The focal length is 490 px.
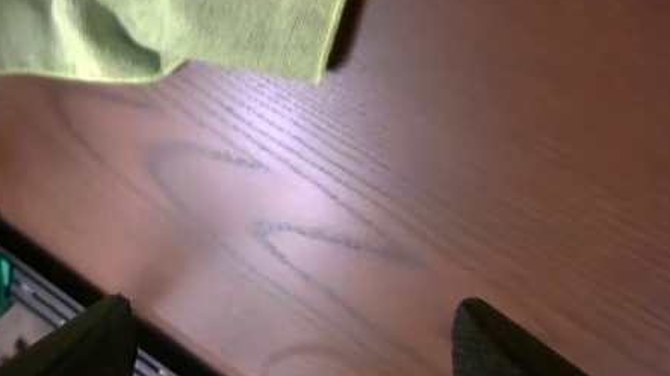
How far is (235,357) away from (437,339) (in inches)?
6.61

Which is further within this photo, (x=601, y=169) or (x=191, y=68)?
(x=191, y=68)

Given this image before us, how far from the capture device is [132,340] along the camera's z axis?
0.096 m

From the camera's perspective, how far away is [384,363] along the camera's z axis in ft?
1.130

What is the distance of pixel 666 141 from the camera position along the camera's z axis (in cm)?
23.3

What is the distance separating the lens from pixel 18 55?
1.073 feet

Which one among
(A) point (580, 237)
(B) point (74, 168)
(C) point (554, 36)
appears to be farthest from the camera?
(B) point (74, 168)

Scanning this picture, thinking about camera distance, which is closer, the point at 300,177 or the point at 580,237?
the point at 580,237

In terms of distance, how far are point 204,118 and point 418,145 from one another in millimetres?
137

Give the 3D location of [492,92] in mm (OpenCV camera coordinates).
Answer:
(77, -48, 248)

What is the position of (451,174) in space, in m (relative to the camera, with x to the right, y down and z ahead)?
(0.062, -0.008, 0.273)

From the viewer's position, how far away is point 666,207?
0.245 m

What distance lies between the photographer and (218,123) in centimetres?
30.9

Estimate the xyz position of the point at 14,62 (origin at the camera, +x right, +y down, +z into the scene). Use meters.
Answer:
(-0.233, -0.091, 0.329)

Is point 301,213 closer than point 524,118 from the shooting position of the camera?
No

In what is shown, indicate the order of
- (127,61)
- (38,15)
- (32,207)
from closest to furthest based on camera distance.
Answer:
1. (127,61)
2. (38,15)
3. (32,207)

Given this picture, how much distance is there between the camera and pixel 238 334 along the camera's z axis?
0.384m

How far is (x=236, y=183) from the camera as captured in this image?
32.4 centimetres

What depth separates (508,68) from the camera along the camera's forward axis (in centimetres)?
24.1

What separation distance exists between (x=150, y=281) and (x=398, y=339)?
204 millimetres

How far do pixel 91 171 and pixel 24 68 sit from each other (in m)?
0.090

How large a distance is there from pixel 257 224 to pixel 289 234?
0.024 m

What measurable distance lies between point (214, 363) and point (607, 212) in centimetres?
31.1
